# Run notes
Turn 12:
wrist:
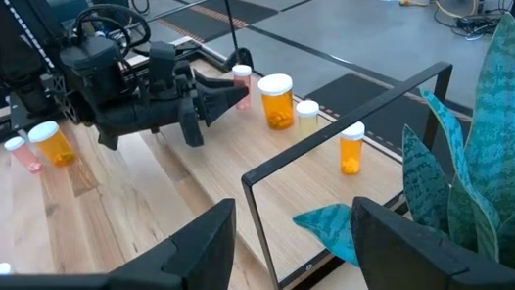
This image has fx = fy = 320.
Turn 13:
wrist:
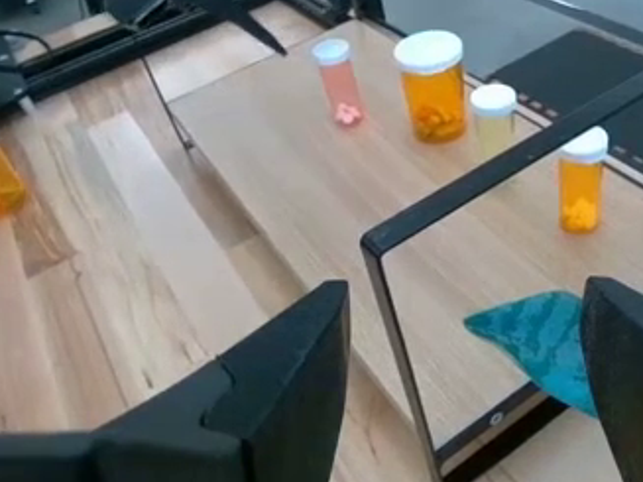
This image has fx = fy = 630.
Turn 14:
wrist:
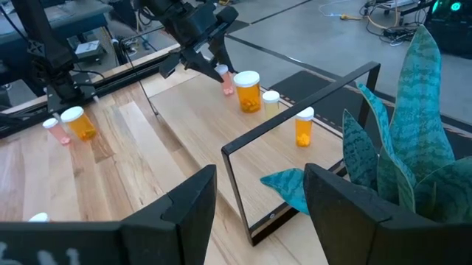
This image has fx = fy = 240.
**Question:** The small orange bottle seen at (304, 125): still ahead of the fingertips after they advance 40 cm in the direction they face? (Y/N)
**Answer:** N.

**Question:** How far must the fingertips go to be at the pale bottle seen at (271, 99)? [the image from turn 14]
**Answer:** Distance from the claw tips to the pale bottle seen at (271, 99) is estimated at 28.3 cm.

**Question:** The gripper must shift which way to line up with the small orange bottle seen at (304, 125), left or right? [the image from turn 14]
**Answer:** Measured against the claw, the small orange bottle seen at (304, 125) lies right.

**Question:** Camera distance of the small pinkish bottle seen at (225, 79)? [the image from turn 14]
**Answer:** The camera sees the small pinkish bottle seen at (225, 79) at a depth of 49.1 cm.

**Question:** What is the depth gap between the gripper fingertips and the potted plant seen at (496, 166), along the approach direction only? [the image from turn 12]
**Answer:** The along-axis distance from the fingertips to the potted plant seen at (496, 166) works out to 8.7 cm.

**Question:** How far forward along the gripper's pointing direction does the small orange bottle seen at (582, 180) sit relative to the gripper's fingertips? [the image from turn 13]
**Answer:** Along the gripper's pointing direction, the small orange bottle seen at (582, 180) lies ahead of the fingertips by 22.9 cm.

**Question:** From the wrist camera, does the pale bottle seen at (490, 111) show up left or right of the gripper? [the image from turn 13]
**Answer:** Aligning the TCP with the pale bottle seen at (490, 111) requires a shift to the right.

